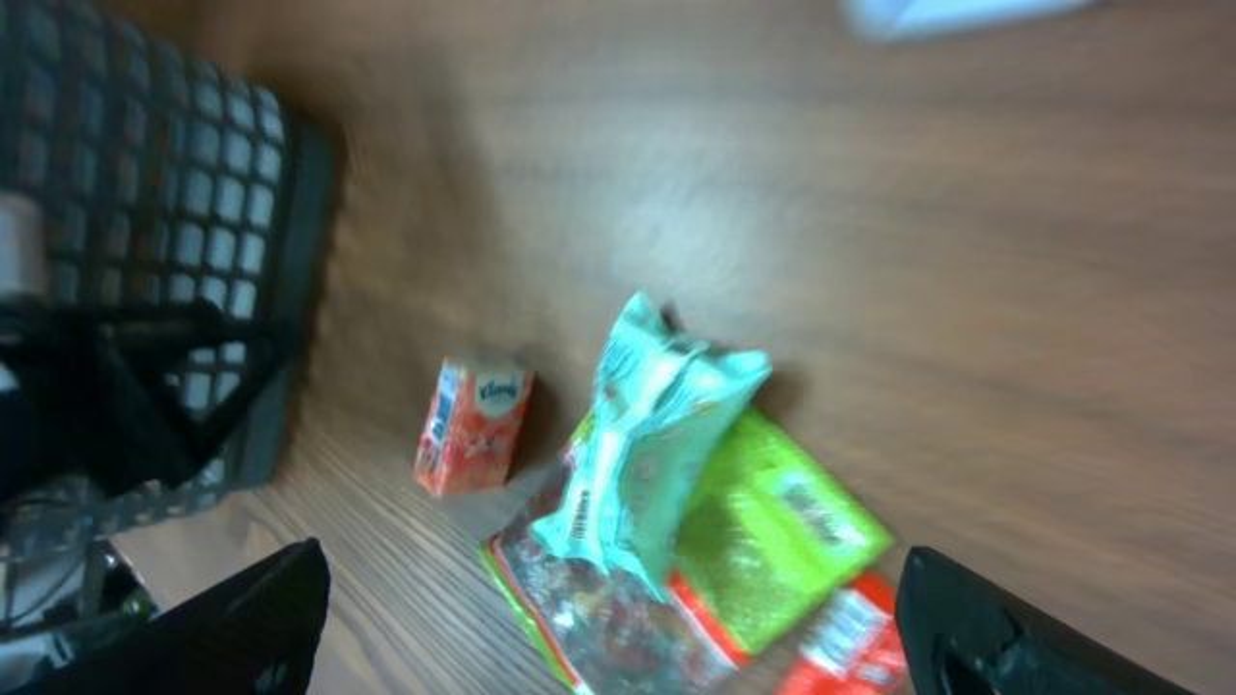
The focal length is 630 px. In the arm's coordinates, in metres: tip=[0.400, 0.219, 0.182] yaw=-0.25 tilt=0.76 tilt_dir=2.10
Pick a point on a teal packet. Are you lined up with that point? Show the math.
Teal packet: pixel (671, 387)
Spot straight below the gripper: (877, 464)
Gap right in the image ≈ -0.077 m
Gap up in the image ≈ 0.032 m
Image right, in the arm's axes = (cos(yaw), sin(yaw)) = (cos(-0.25), sin(-0.25)) = (0.969, -0.247)
Image up, in the arm's axes = (-sin(yaw), cos(yaw)) = (0.247, 0.969)
Move = gap right × image right + gap up × image up = -0.077 × (0.969, -0.247) + 0.032 × (0.247, 0.969) = (-0.067, 0.050) m
Target = tip + move = (0.400, 0.219) + (-0.067, 0.050) = (0.333, 0.269) m
Distance to move = √((-0.067)² + 0.050²) = 0.084 m
Lined up (within 0.02 m)? 0.084 ≥ 0.02, so no
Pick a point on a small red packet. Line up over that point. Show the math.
Small red packet: pixel (477, 406)
Spot straight below the gripper: (877, 464)
Gap right in the image ≈ -0.192 m
Gap up in the image ≈ 0.021 m
Image right, in the arm's axes = (cos(yaw), sin(yaw)) = (cos(-0.25), sin(-0.25)) = (0.969, -0.247)
Image up, in the arm's axes = (-sin(yaw), cos(yaw)) = (0.247, 0.969)
Move = gap right × image right + gap up × image up = -0.192 × (0.969, -0.247) + 0.021 × (0.247, 0.969) = (-0.181, 0.068) m
Target = tip + move = (0.400, 0.219) + (-0.181, 0.068) = (0.219, 0.287) m
Distance to move = √((-0.181)² + 0.068²) = 0.193 m
Already lined up (within 0.02 m)? 0.193 ≥ 0.02, so no
